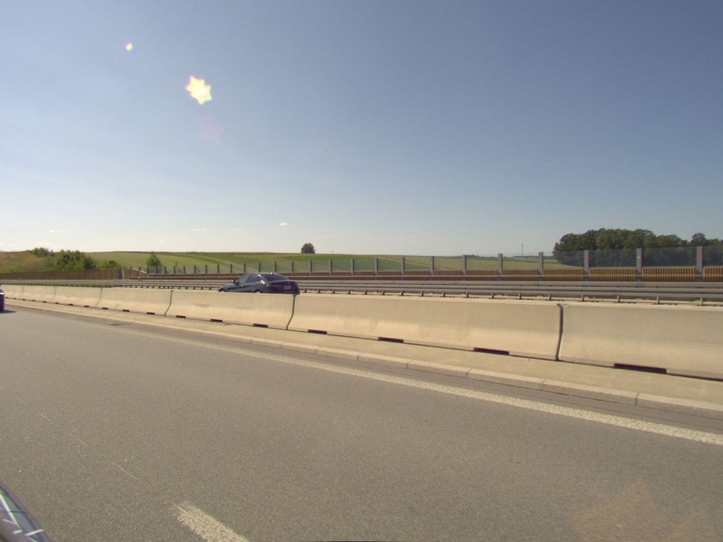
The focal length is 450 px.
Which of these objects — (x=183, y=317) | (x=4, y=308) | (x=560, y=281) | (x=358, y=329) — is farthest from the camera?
(x=4, y=308)

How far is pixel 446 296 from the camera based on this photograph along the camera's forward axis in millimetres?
22948

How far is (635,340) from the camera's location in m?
6.03

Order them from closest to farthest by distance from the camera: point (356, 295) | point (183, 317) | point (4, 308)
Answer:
point (183, 317) < point (356, 295) < point (4, 308)

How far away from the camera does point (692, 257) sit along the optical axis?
58.3 feet

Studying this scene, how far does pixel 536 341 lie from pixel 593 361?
0.84 m

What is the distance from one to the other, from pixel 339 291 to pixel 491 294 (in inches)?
329

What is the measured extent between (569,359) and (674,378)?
4.00 feet

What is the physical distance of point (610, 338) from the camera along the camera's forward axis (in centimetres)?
624

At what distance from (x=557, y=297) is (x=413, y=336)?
530 inches

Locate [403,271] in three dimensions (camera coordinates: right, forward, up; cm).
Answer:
(245, 2652, -3)

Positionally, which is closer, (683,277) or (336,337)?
(336,337)

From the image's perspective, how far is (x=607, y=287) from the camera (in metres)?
19.4

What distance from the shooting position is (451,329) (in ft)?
25.5

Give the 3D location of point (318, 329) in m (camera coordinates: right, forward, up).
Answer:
(-0.94, 9.87, -1.25)

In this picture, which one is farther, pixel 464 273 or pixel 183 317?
pixel 464 273

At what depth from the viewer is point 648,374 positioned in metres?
5.81

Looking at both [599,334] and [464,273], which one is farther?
[464,273]

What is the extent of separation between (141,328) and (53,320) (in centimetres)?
712

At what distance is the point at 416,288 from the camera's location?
959 inches

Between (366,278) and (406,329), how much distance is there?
19894 mm

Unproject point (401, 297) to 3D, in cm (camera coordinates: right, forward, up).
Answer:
(221, 2480, -142)

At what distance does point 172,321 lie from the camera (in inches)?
549
